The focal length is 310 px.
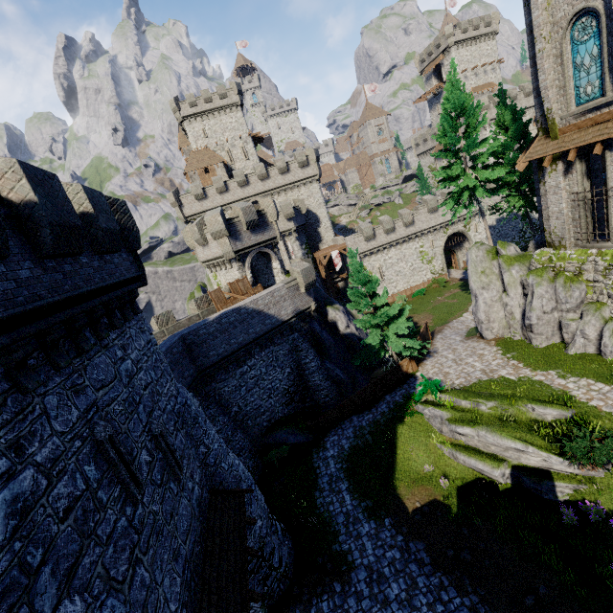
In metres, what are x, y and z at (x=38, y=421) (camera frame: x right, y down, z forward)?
(-4.58, 1.98, 5.25)

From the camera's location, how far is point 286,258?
41469 mm

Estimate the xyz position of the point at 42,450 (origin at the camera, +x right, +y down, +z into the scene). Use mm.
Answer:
(-4395, 2401, 5105)

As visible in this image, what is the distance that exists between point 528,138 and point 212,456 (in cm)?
2955

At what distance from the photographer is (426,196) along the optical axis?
139ft

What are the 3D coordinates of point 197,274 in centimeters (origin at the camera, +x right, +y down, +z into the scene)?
(-2747, -811, 7744)

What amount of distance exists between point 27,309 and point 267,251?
2265cm

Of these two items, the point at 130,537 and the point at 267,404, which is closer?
the point at 130,537

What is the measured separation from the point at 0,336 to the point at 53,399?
1.65 meters

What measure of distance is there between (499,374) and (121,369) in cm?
1926

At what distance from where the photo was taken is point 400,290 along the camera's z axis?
44594mm

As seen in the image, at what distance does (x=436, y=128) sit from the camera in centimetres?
6034

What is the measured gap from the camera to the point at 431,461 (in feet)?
53.7

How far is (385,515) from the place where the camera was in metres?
14.8

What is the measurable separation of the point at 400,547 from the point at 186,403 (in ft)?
36.3

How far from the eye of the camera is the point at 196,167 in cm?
4984

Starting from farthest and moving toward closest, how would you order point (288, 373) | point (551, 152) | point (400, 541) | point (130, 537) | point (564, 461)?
point (288, 373)
point (551, 152)
point (400, 541)
point (564, 461)
point (130, 537)

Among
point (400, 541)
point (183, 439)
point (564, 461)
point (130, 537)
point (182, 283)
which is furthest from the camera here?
point (182, 283)

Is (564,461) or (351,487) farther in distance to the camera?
(351,487)

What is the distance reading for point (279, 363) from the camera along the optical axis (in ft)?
75.9

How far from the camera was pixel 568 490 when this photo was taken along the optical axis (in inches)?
490

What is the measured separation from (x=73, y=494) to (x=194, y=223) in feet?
74.7

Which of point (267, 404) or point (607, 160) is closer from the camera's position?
point (607, 160)
